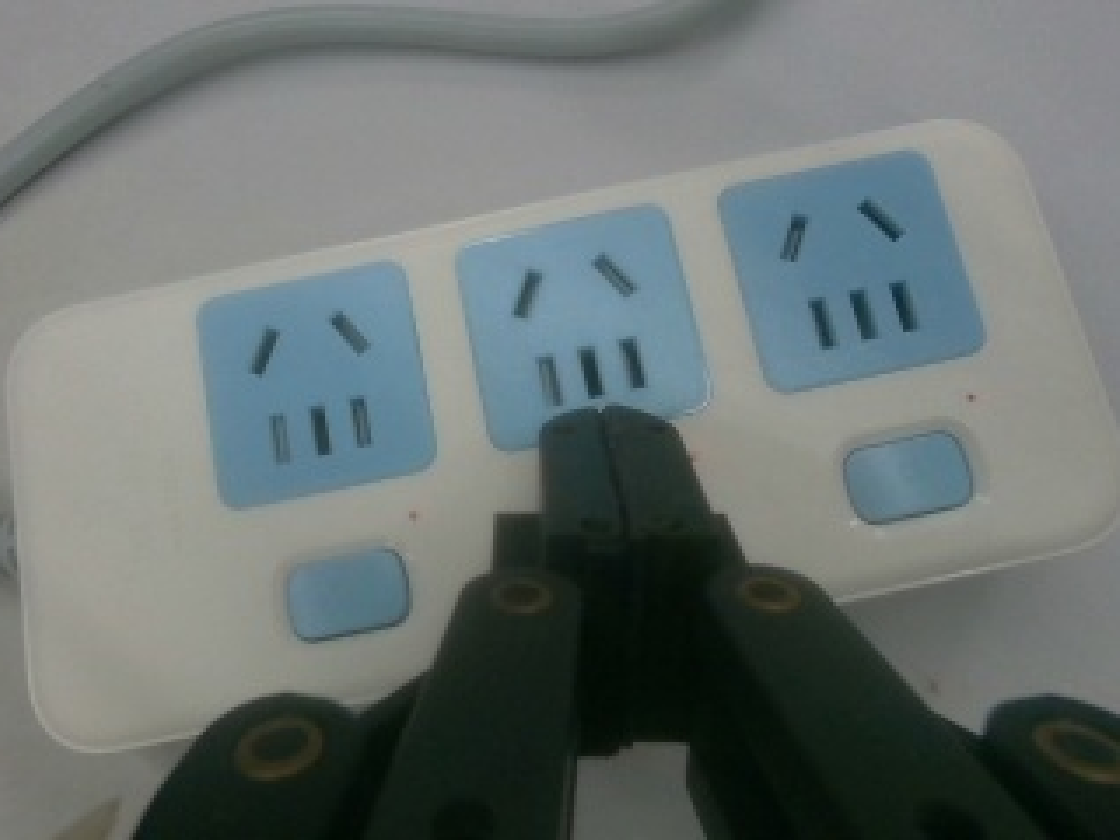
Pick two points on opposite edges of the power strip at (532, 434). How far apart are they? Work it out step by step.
Real size ≈ 16.3 cm
Edge pixels: (21, 541), (1077, 321)
Size in the image = √((1077 − 21)² + (541 − 321)²) = 1079 px
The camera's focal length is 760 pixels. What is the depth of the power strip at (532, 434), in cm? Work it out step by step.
Distance from the camera = focal length × real size / size in the image = 760 × 16.3 / 1079 = 11.5 cm
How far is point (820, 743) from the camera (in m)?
0.053
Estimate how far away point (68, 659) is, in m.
0.112
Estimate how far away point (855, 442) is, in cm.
11.1
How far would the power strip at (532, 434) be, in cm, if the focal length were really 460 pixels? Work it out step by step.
Distance from the camera = focal length × real size / size in the image = 460 × 16.3 / 1079 = 6.9 cm
